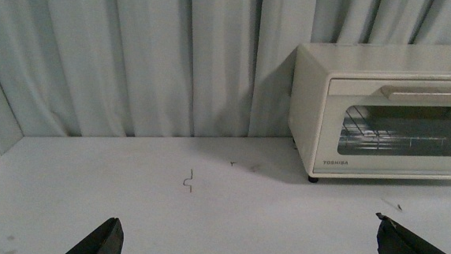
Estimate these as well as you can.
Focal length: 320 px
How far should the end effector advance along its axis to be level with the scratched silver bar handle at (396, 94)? Roughly 0.324m.
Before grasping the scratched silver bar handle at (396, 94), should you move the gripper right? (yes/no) yes
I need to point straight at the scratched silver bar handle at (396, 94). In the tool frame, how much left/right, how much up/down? 0.235m right; 0.070m down.
